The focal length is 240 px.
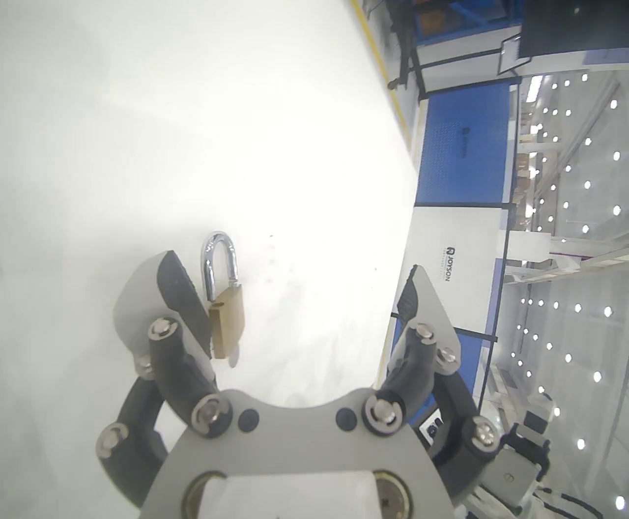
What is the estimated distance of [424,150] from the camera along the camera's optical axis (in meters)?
2.92

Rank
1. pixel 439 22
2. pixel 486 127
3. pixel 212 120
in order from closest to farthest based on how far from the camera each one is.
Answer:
pixel 212 120 → pixel 439 22 → pixel 486 127

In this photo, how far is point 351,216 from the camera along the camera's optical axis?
0.33m

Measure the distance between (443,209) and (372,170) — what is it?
2.88 m

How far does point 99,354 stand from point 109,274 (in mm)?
41

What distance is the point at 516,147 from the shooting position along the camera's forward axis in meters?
2.39

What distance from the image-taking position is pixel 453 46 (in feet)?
7.44

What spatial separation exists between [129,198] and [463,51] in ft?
11.58

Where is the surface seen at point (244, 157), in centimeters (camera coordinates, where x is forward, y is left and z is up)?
(16.6, 4.4, 7.3)

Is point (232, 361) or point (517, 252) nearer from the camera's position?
point (232, 361)

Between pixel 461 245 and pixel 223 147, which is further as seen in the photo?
pixel 461 245

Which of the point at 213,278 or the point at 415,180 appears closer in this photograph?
the point at 213,278

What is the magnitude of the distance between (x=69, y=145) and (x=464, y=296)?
319.6 cm

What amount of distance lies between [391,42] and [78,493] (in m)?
3.10

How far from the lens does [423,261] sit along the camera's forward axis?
9.413 ft

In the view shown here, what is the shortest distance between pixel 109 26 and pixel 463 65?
3637 millimetres

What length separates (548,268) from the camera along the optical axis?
4031 mm

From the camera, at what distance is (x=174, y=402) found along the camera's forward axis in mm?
64

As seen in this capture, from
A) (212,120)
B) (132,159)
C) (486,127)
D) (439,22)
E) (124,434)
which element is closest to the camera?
(124,434)

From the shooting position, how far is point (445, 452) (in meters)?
0.07

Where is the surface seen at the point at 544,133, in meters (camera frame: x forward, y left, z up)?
(3.557, -3.964, 2.083)

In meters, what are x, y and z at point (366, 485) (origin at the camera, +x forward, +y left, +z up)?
(0.047, -0.013, -0.048)

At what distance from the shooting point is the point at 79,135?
3.67 inches
